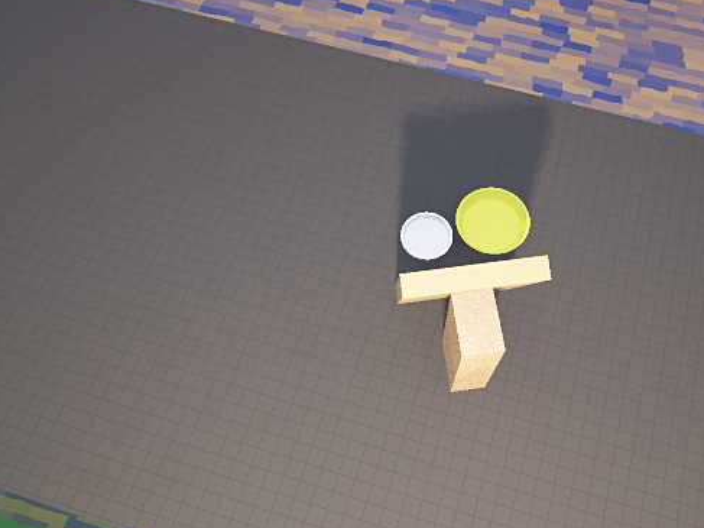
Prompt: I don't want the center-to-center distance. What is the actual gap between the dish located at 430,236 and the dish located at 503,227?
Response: About 0.008 meters

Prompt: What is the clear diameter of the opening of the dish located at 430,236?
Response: About 0.066 meters

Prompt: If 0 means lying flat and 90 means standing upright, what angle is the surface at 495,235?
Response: About 0°

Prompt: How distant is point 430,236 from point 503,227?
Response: About 0.106 meters

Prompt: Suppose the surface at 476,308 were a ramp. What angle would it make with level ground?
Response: About 0°

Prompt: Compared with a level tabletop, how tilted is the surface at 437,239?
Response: About 0°

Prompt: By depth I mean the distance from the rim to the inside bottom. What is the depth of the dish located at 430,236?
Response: About 0.009 meters

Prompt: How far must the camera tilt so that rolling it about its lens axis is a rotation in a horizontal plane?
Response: About 23°

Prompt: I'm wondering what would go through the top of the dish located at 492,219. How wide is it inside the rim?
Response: About 0.096 meters

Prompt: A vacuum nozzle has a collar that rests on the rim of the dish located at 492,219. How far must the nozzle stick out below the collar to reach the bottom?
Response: About 0.016 meters

